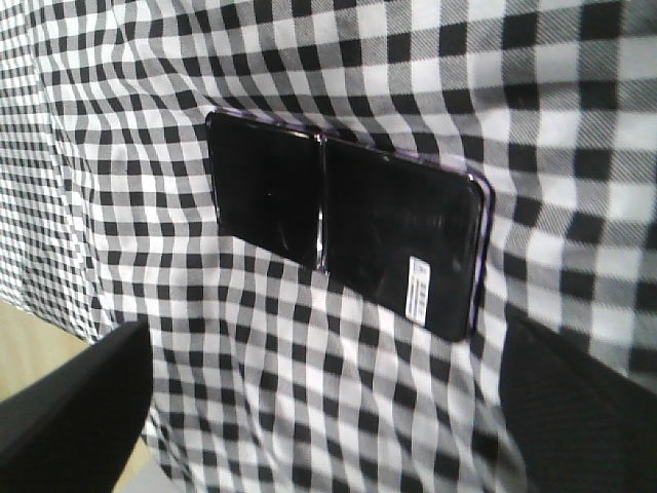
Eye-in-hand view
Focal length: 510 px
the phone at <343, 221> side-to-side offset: right 1.0 centimetres
